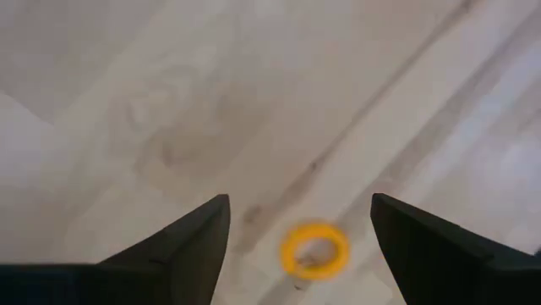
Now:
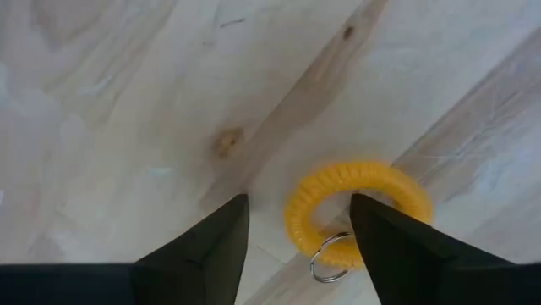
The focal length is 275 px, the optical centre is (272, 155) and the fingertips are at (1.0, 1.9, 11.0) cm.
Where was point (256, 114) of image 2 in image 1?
[268, 199]
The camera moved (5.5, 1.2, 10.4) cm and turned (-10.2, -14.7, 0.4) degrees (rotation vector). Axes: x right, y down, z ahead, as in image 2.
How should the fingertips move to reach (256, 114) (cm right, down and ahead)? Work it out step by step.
Same point in image 1: (268, 199)
Lens distortion: small
With the camera's turn undone = (268, 199) rotated by (10.2, 14.7, -0.4) degrees = (340, 150)
Disparity in x = 340 − 256 = 84 px
Pixels from centre = 340 − 272 = 68 px
Depth = (focal length × move right − pixels from centre × move ahead) ÷ disparity = (275 × 5.5 − 68 × 10.4) ÷ 84 = (1512.5 − 707.2) ÷ 84 = 805.3 ÷ 84 = 9.6 cm
Right of the camera = (x − centre x) × depth ÷ focal length = (256 − 272) × 9.6 ÷ 275 = -0.6 cm
Down from the camera = (y − centre y) × depth ÷ focal length = (114 − 155) × 9.6 ÷ 275 = -1.4 cm
From the fingertips = (right, down, depth) − fingertips = (-0.6, -1.4, 9.6) − (1.0, 1.9, 11.0) = (-1.6, -3.3, -1.4) cm
Between the fingers? no
